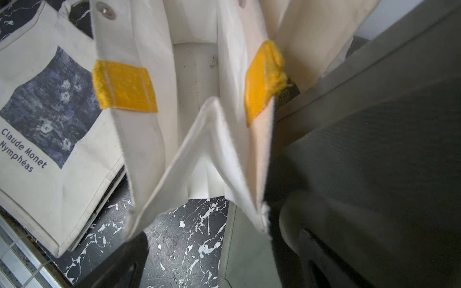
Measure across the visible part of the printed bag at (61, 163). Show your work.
True size ≈ 42.9 cm
Edge pixels: (61, 15), (61, 254)
Apparent size = 254 - 15 = 239 px
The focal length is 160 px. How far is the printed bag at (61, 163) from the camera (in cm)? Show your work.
Distance from the camera = focal length × true size / apparent size = 160 × 42.9 / 239 = 28.7 cm
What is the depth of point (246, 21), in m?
0.115
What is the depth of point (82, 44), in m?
0.314
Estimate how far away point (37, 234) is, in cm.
28.0
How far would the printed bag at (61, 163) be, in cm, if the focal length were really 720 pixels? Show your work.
Distance from the camera = focal length × true size / apparent size = 720 × 42.9 / 239 = 129.2 cm
